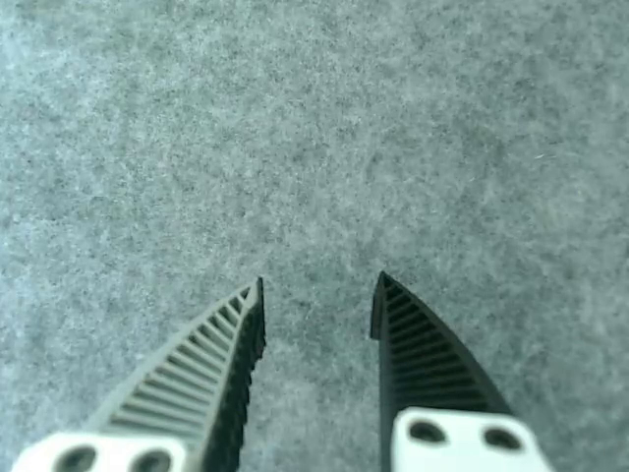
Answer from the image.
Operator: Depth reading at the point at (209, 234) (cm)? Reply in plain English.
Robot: About 15.1 cm.
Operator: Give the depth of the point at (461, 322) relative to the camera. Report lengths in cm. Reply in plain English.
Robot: Its depth is about 15.1 cm.
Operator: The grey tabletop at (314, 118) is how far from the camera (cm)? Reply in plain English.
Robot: Roughly 15.6 cm.
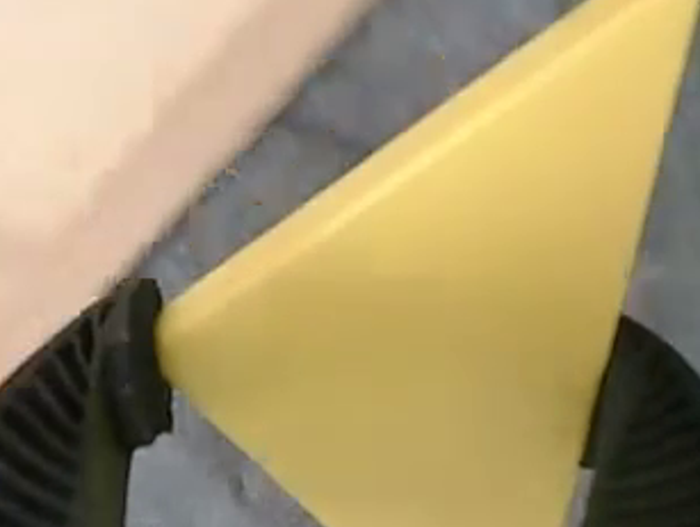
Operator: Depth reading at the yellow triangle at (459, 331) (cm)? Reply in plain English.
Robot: About 12.4 cm.
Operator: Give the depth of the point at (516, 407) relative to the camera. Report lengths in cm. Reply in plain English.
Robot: Its depth is about 13.0 cm.
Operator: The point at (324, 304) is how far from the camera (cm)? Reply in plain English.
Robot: Roughly 12.2 cm.
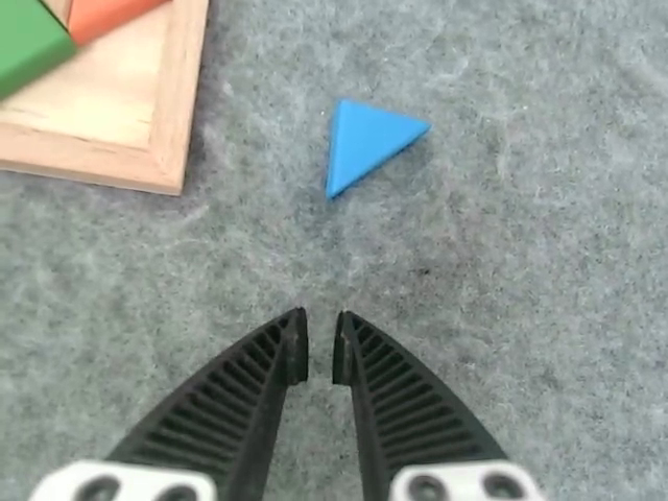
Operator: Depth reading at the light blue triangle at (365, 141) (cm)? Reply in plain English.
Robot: About 16.6 cm.
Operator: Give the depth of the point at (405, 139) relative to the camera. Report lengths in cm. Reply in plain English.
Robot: Its depth is about 17.1 cm.
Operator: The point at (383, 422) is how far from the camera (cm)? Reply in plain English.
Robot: Roughly 9.3 cm.
